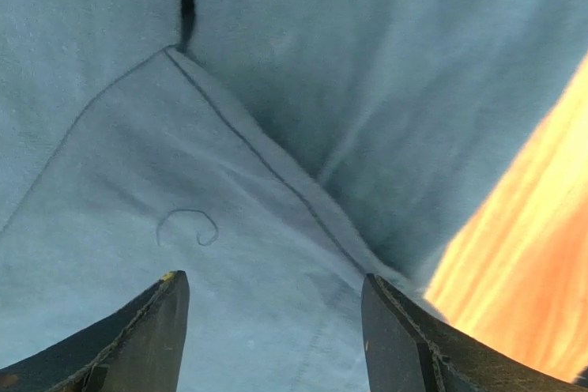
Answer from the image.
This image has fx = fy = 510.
1. Right or left: which way to slide the gripper toward the cloth at x=89, y=146?
left
2. find the forward offset of the cloth at x=89, y=146 from the fingertips along the approach axis
Give it in centimeters.
4.6
